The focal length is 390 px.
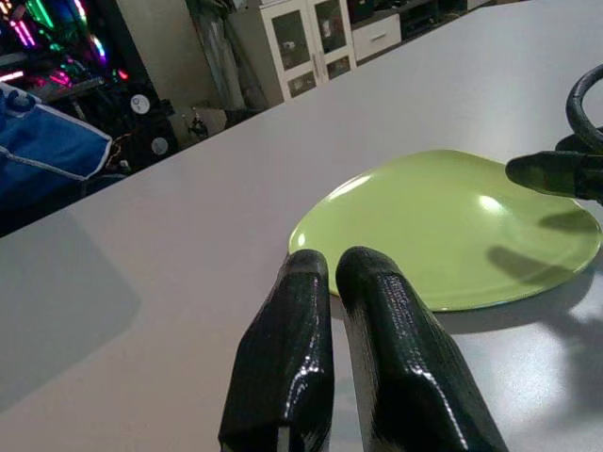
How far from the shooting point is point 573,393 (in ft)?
0.58

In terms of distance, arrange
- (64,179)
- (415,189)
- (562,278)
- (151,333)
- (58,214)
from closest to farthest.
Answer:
(562,278), (151,333), (415,189), (58,214), (64,179)

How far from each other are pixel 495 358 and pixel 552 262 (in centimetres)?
8.4

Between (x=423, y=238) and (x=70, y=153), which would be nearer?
(x=423, y=238)

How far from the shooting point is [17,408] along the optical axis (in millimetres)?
259

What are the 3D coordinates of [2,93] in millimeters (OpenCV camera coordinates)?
(-533, -231, 672)

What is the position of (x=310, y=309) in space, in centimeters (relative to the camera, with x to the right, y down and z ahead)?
(0.1, 1.5, 6.9)

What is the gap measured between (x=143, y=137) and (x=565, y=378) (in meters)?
0.99

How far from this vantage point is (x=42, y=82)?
1.06 meters

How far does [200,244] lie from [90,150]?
0.48m

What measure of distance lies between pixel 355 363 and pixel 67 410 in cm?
25.2

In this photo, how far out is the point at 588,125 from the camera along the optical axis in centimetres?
19.9

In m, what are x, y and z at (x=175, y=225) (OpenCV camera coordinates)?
(-0.146, 0.001, 0.435)

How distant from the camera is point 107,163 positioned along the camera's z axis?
29.78 inches

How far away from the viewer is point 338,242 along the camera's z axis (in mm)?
326

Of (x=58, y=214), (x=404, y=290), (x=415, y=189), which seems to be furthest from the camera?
(x=58, y=214)

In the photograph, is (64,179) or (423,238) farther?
(64,179)

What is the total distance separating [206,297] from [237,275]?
0.03 m

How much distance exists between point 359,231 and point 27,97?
74.0 centimetres

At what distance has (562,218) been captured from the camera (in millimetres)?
270

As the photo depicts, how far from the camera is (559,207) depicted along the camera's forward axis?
279 mm

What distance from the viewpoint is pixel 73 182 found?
70.2 centimetres

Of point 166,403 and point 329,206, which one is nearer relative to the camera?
point 166,403
